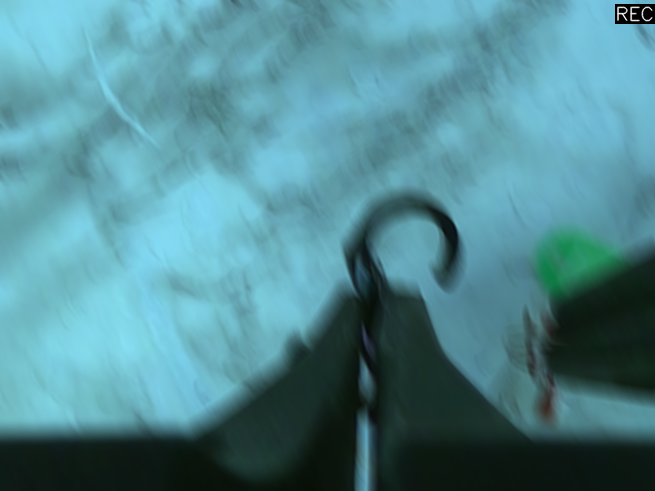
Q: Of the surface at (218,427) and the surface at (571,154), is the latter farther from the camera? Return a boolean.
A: True
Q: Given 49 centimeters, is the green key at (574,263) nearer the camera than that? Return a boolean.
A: True
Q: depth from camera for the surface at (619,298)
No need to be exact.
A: 11 centimeters
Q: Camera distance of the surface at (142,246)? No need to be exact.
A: 24 centimeters
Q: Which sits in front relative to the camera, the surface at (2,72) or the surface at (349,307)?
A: The surface at (349,307)
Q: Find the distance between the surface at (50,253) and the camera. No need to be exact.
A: 24 centimeters
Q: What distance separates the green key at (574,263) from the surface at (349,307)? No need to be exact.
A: 13 centimeters
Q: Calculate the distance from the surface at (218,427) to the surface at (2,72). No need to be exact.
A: 20 centimeters
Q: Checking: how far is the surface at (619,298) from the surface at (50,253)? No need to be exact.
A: 19 centimeters
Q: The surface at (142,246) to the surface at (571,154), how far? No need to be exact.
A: 14 centimeters
